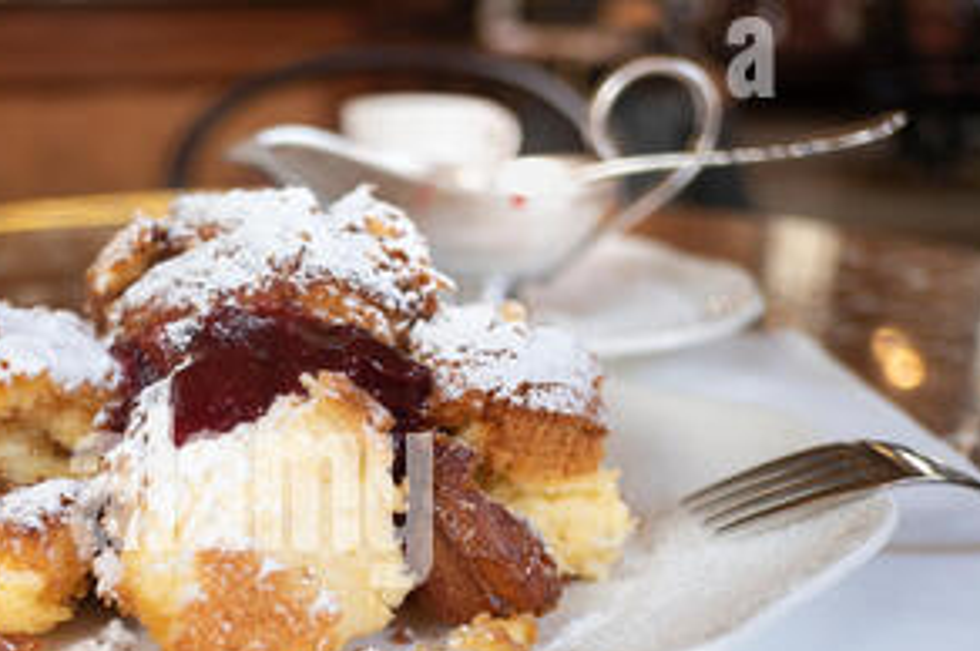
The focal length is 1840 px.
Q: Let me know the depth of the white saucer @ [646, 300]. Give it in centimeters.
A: 59.3 centimeters
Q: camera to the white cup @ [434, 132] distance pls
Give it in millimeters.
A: 721 millimeters
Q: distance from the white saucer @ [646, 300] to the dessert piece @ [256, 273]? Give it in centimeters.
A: 22.7 centimeters
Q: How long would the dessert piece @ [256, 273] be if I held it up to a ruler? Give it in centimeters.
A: 7.7 centimeters
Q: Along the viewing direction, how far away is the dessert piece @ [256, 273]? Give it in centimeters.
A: 40.5 centimeters
